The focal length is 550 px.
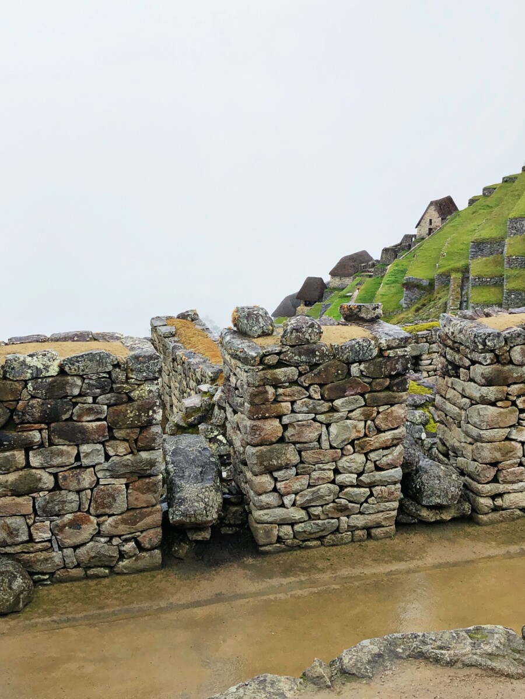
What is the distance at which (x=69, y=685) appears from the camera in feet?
17.5

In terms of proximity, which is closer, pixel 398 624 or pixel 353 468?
pixel 398 624

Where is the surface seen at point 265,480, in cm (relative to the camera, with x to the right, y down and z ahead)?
(3, 171, 713)

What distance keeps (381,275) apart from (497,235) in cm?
2075

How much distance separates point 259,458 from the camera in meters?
6.99

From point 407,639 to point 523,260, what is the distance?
35.6 meters

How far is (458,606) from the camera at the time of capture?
6504 millimetres

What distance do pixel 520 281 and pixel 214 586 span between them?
32.2 metres

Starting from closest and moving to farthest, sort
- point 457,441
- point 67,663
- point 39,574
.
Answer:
point 67,663 < point 39,574 < point 457,441

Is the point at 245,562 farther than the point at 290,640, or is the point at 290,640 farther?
the point at 245,562

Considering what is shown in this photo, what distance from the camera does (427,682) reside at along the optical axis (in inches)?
159

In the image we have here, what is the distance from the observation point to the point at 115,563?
269 inches

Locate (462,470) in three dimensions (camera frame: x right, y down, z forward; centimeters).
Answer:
(307, 187, 839)

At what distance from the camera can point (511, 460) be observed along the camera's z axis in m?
7.92

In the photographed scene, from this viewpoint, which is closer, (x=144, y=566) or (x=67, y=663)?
(x=67, y=663)

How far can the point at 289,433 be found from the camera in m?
7.03

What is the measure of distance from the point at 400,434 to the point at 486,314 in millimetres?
3187

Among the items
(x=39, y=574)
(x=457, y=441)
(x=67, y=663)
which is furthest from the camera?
(x=457, y=441)

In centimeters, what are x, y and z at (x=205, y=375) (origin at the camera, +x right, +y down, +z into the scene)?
(-122, 56, 1170)

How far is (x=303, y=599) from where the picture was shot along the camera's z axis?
21.7 feet

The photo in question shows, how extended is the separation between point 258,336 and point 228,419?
1.67m

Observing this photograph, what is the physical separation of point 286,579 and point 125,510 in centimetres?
222

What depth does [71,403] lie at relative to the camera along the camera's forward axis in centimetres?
614
